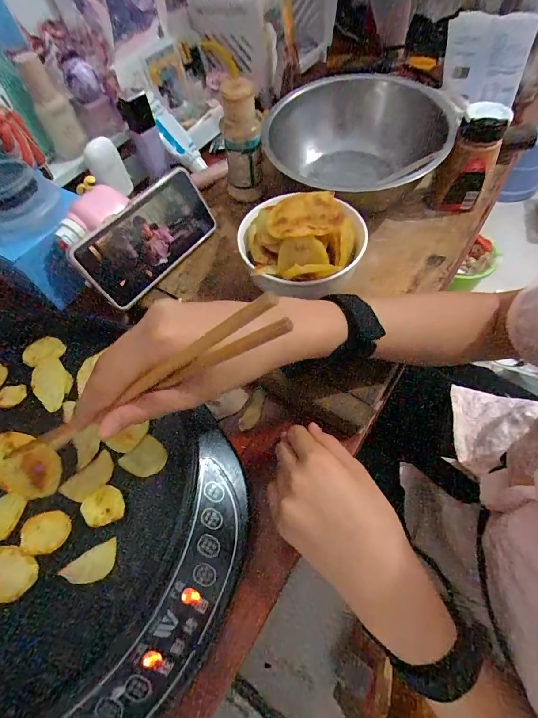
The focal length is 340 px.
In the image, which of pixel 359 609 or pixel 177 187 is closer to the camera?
pixel 359 609

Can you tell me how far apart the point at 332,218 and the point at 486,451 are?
371 mm

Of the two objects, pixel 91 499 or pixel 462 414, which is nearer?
pixel 91 499

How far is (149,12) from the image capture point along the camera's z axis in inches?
20.91

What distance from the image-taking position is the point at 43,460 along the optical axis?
292mm

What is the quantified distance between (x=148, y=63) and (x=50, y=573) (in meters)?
0.690

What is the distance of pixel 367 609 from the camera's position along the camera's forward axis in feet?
0.700

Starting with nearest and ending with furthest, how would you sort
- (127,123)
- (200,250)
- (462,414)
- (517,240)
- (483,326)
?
(483,326)
(200,250)
(127,123)
(462,414)
(517,240)

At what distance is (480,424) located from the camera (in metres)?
0.506

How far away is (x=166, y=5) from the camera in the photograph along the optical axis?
21.29 inches

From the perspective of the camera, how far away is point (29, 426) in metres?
0.312

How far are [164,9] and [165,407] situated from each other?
0.684 m

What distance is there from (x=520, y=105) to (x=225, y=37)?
0.501m

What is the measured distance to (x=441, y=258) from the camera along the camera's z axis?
39.2cm

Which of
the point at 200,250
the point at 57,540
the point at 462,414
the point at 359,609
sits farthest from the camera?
the point at 462,414

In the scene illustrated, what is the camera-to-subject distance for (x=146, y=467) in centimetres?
29.0

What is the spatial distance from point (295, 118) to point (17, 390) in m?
0.461

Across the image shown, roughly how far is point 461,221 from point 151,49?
544 millimetres

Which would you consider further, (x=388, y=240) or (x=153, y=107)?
(x=153, y=107)

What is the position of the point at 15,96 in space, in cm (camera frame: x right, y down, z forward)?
(-29.5, -30.6, 39.7)

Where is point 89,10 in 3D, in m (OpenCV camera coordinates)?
(-0.246, -0.476, 0.467)

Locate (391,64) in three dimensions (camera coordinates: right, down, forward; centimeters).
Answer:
(25.2, -60.5, 70.2)

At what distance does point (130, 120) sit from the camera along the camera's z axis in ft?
1.538
